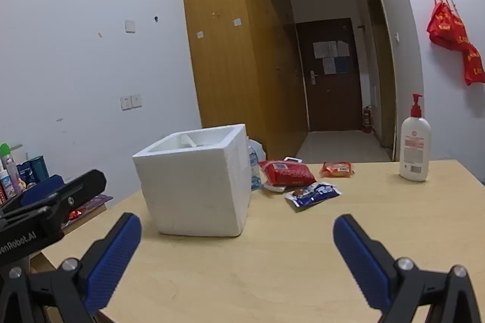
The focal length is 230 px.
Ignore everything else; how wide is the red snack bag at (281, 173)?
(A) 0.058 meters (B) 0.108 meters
A

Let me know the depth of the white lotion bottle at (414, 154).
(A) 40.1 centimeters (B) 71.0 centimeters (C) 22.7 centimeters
A

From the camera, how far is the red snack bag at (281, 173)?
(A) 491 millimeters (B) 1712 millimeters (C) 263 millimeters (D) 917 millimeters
A

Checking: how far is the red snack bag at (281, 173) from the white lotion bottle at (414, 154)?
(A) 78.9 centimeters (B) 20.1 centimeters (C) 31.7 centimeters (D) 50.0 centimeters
C

